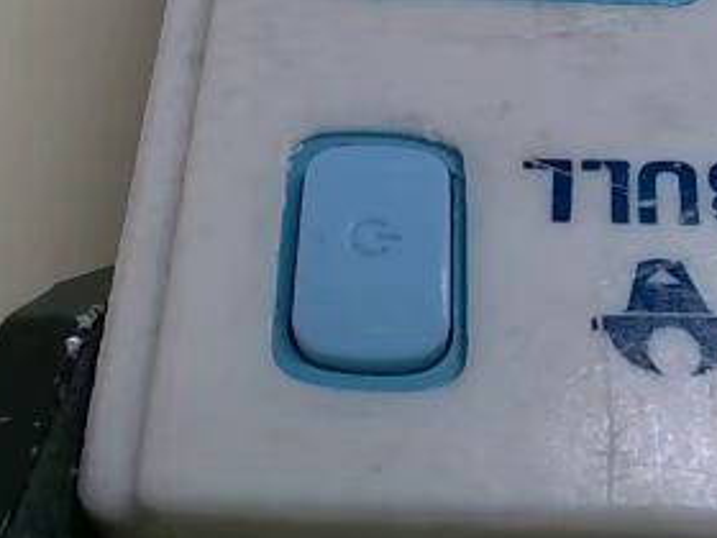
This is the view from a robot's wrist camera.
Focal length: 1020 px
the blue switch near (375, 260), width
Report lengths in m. 0.011 m
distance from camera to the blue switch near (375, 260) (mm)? 71 mm
